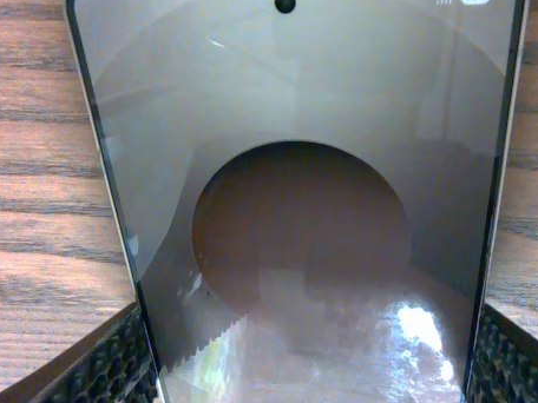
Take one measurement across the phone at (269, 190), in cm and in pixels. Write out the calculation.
Real size ≈ 8.1 cm
Endpoints: (109, 190), (499, 190)
Size in the image = 499 - 109 = 390 px
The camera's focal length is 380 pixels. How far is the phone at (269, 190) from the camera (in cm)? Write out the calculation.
Distance = focal length × real size / size in the image = 380 × 8.1 / 390 = 7.9 cm
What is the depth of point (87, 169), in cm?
8.6
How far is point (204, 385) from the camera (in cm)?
10.0
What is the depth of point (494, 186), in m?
0.077
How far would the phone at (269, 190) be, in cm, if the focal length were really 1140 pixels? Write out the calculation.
Distance = focal length × real size / size in the image = 1140 × 8.1 / 390 = 23.7 cm
